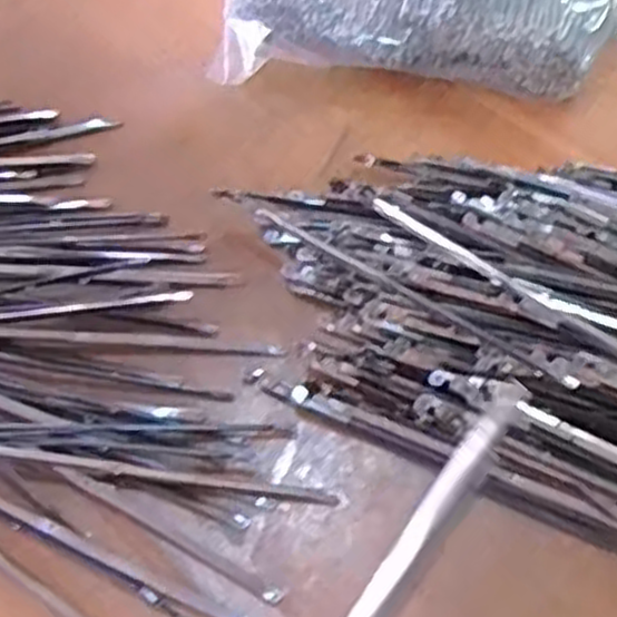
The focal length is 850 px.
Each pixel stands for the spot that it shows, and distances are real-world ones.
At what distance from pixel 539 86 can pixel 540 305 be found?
0.16m

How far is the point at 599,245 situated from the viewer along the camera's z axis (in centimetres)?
38.8

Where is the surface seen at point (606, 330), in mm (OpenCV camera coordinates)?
(133, 10, 375)

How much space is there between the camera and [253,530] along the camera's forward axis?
1.231ft

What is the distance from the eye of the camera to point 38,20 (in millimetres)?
533

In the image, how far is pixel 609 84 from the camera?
1.563 ft

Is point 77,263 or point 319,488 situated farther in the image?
point 77,263

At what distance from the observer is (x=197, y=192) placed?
0.45 metres

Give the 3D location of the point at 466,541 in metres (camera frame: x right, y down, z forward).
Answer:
(0.065, 0.092, 0.360)

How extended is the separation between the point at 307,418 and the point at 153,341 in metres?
0.08

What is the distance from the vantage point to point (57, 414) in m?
0.39

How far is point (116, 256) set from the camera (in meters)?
0.43

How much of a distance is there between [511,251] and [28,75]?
0.31 metres

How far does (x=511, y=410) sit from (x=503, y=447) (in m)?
0.01

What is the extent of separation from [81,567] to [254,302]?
0.13 m

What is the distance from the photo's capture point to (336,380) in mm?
394

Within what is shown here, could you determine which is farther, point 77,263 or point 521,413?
point 77,263

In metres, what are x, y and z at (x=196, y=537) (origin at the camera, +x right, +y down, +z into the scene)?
(-0.044, 0.090, 0.375)

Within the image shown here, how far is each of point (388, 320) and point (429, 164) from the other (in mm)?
104

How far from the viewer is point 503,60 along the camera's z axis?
0.46 m
